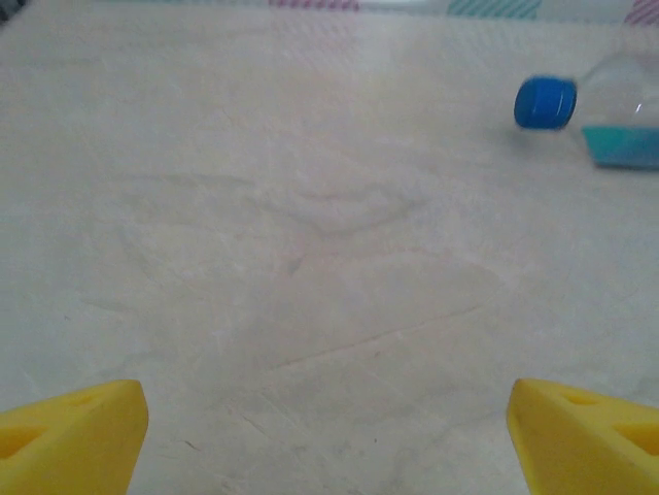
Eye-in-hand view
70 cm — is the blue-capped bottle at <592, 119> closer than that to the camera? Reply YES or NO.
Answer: YES
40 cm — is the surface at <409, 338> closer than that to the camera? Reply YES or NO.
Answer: YES
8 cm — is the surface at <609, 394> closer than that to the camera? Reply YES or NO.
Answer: NO
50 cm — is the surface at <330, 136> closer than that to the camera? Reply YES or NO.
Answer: YES
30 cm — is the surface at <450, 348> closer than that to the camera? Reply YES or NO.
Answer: YES
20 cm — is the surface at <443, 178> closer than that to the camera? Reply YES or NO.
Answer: NO
